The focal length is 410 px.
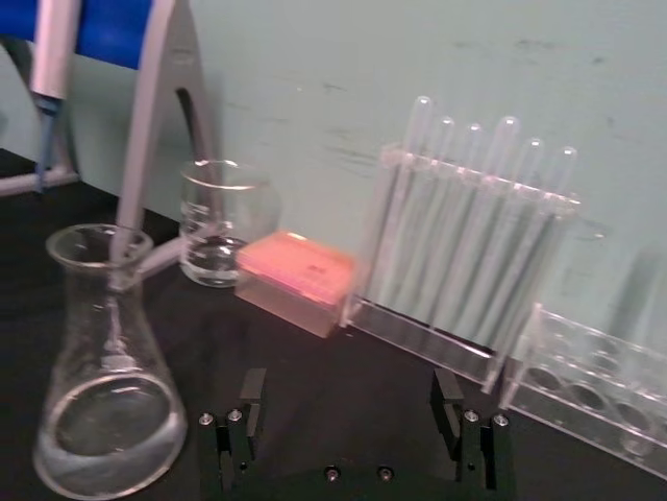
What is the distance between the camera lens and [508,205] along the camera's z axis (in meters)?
0.370

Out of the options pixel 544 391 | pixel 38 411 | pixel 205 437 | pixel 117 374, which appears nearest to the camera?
pixel 205 437

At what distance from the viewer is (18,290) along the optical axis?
37.8 cm

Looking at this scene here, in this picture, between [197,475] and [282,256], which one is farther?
[282,256]

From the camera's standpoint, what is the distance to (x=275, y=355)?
1.203 ft

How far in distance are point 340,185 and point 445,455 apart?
0.275 metres

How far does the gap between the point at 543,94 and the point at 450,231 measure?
14.2 centimetres

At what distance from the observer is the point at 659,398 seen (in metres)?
0.328

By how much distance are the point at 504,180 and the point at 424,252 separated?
0.110m

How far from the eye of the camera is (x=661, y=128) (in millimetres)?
310

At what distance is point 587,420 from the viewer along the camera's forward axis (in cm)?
33.7

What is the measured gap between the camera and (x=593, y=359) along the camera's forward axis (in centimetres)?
37.1

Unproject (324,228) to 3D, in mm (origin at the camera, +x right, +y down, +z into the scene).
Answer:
(-7, -26, 472)

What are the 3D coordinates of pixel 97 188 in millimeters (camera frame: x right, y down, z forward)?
(-353, -94, 616)

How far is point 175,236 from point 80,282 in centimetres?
35.2

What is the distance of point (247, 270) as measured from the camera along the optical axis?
41.4cm

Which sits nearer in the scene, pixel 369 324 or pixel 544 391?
pixel 544 391

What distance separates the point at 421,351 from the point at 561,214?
178 millimetres

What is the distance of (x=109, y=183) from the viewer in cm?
60.6

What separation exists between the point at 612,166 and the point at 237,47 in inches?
15.00

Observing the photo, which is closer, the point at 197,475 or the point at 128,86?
the point at 197,475

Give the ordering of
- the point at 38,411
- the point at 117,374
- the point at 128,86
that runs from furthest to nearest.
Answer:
the point at 128,86, the point at 38,411, the point at 117,374

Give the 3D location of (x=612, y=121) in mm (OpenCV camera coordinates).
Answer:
(223, -102, 322)
